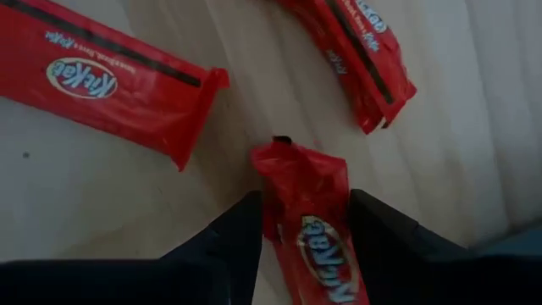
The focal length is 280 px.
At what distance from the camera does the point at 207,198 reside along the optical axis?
112mm

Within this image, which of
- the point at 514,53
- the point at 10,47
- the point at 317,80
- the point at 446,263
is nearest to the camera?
the point at 446,263

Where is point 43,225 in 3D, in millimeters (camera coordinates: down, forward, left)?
(26, 99, 84)

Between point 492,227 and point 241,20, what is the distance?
169 millimetres

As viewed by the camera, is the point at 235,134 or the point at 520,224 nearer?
the point at 235,134

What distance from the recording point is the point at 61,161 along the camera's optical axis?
0.098 meters

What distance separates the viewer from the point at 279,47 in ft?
0.370

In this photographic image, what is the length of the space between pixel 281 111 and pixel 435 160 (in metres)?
0.084

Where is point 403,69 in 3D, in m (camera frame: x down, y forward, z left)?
(-0.034, 0.109, -0.051)

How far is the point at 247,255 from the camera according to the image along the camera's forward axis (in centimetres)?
7.8

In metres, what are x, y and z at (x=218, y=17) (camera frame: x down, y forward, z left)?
(-0.053, 0.106, 0.021)

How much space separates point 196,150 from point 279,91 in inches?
1.63

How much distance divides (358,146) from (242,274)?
3.12 inches

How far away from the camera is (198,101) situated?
9.7cm

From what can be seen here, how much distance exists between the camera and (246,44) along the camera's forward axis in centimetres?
10.9

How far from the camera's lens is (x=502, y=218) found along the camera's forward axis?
15.3cm

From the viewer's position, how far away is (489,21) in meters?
0.137

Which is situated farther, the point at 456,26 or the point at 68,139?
the point at 456,26

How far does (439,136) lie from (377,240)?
87 millimetres

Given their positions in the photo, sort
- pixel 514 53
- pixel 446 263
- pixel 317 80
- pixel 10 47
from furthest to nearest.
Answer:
pixel 514 53 > pixel 317 80 > pixel 10 47 > pixel 446 263

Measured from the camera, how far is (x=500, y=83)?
143 millimetres

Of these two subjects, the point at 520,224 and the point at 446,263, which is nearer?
the point at 446,263

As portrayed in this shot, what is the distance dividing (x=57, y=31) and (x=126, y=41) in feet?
0.065
